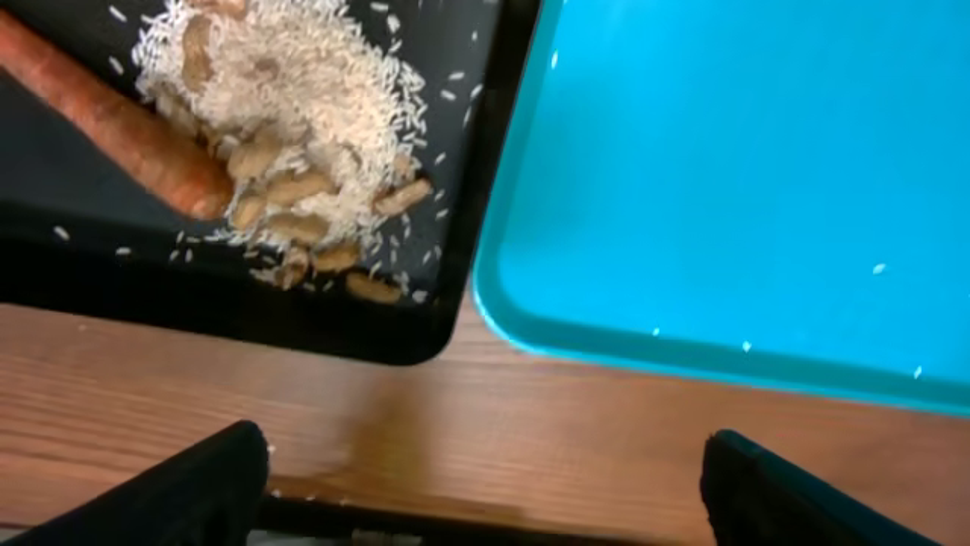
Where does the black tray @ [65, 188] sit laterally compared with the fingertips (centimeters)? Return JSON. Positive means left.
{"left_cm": 19.3}
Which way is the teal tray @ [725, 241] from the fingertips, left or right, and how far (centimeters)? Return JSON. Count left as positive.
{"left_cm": -12.6}
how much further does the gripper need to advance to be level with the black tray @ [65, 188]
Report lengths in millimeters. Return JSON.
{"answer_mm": 146}
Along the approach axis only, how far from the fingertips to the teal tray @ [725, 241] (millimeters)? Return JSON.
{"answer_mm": 169}
